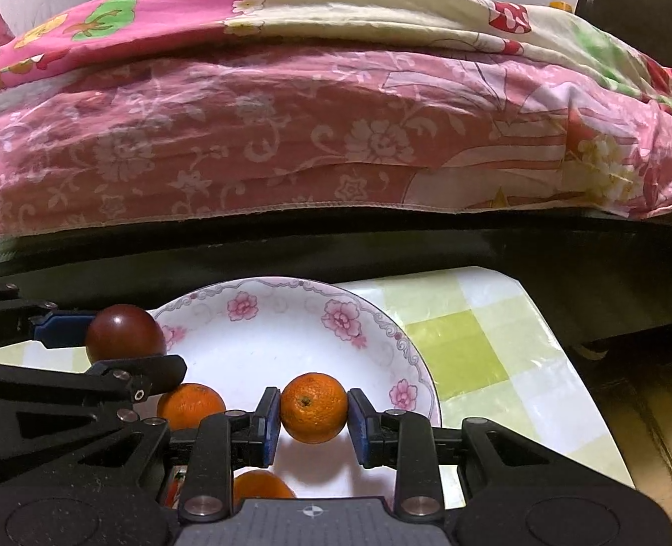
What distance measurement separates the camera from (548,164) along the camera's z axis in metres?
0.236

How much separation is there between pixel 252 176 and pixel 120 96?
0.115 meters

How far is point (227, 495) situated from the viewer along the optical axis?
0.186 feet

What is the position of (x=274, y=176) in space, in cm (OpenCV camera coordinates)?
(-3.9, -6.2, 23.1)

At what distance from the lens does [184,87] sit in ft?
0.669

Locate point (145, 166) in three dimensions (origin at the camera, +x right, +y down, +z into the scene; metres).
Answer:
(-0.123, -0.073, 0.213)

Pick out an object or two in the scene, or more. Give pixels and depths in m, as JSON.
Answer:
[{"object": "green-and-white checked cloth", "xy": [462, 354], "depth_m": 0.213}, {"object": "small orange", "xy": [313, 407], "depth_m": 0.128}, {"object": "pink floral sheet", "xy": [262, 154], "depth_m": 0.222}, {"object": "dark fruit", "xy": [125, 334], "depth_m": 0.149}]

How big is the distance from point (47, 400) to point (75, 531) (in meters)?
0.073

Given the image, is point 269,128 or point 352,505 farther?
point 269,128

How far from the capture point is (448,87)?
0.215m

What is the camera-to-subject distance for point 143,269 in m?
0.238

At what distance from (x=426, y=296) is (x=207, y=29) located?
237 millimetres

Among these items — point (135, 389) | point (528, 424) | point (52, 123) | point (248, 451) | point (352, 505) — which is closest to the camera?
point (352, 505)

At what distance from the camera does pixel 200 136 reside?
210 mm

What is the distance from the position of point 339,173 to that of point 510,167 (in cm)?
12.3

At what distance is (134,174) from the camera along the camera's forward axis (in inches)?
8.42

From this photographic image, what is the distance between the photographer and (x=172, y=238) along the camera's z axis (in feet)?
0.772

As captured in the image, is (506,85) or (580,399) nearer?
(580,399)
